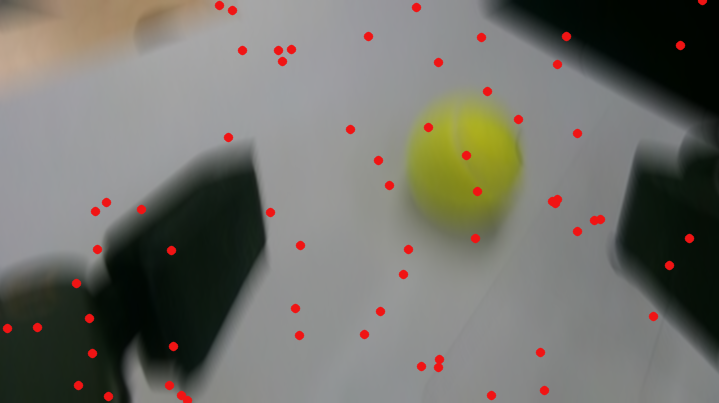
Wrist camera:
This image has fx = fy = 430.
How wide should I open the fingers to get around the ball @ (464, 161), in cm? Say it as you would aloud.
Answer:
six centimetres
